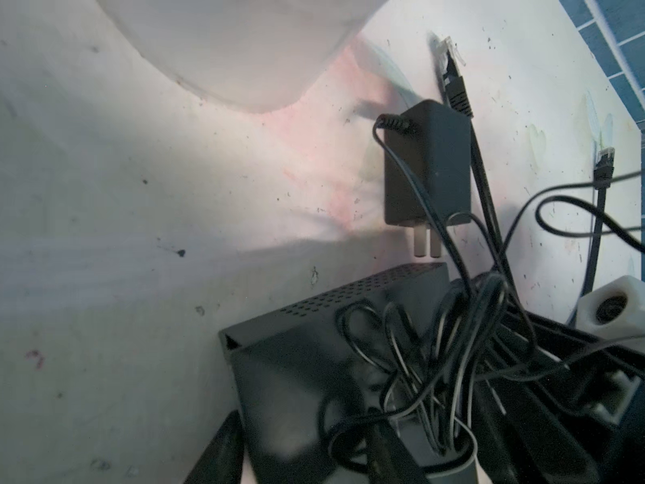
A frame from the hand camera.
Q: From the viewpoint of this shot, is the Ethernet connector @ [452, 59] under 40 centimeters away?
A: Yes
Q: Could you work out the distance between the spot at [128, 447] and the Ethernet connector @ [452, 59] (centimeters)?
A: Approximately 22.8 centimeters.
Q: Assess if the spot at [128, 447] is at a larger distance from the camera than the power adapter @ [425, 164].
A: No
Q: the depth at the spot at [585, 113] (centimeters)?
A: Roughly 33.4 centimeters from the viewpoint.
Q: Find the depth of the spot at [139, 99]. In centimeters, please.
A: Somewhere near 8.4 centimeters.
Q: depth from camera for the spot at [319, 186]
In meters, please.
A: It's 0.120 meters away.
